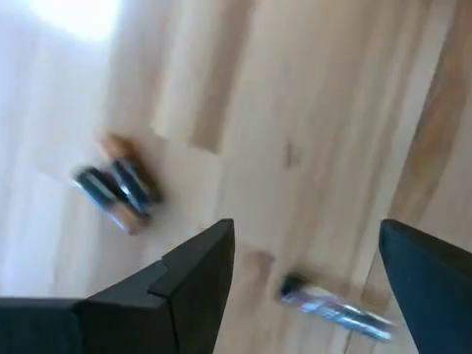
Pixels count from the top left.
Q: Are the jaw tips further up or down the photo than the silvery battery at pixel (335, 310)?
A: The jaw tips are further up in the photo.
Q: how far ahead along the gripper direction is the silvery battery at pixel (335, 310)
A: 2.3 cm ahead.
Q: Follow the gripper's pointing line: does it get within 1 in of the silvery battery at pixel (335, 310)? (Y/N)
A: N
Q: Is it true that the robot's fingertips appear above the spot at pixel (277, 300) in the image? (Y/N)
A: Y.
